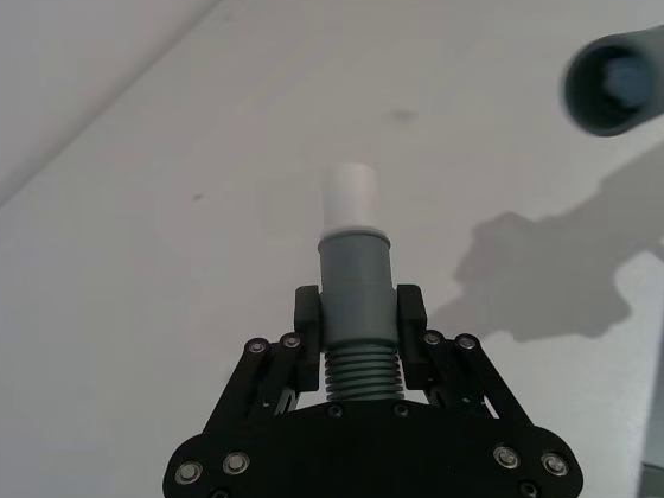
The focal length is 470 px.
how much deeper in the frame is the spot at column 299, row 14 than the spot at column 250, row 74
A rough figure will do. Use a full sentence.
Relative to the camera, the spot at column 299, row 14 is deeper than the spot at column 250, row 74 by 71 mm.
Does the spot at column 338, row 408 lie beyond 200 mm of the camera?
No.
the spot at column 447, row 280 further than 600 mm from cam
No.
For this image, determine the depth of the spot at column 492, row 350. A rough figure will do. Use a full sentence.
From the look of it, the spot at column 492, row 350 is 261 mm from the camera.
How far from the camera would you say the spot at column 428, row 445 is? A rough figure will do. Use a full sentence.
Relative to the camera, the spot at column 428, row 445 sits at a depth of 104 mm.
